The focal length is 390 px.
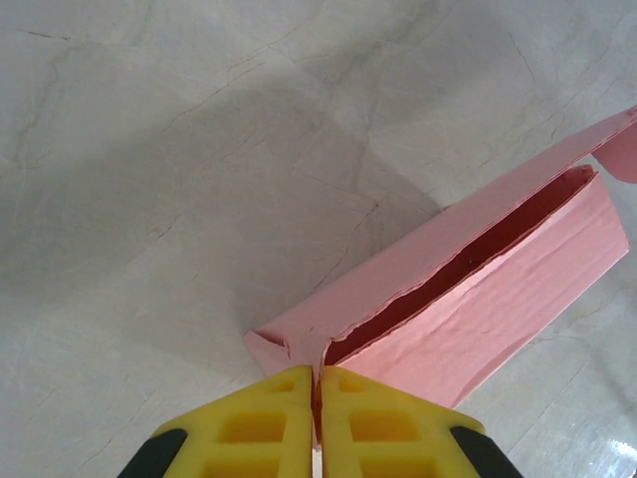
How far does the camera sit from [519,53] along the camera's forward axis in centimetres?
30.8

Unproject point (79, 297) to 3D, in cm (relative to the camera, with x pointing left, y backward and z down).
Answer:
(11.2, -18.5, 2.7)

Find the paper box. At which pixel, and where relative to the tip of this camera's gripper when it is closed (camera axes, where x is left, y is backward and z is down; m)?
(498,309), offset (-0.064, -0.043, -0.011)

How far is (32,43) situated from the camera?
192mm

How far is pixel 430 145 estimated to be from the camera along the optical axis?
0.874ft

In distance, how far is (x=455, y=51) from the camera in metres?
0.28

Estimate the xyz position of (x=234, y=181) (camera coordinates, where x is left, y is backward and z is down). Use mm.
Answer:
(44, -218, -33)

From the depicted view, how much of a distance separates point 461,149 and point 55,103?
248mm

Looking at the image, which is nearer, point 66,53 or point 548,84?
point 66,53

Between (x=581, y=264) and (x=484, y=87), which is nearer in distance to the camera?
(x=581, y=264)

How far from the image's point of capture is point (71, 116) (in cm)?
19.4

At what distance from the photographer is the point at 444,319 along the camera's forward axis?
0.413ft

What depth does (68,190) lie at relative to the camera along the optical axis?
0.19 m

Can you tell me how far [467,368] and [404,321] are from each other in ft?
0.10

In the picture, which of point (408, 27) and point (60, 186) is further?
point (408, 27)

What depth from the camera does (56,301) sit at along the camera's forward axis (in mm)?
182

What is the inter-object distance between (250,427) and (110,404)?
148mm

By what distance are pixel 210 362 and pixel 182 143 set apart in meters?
0.12
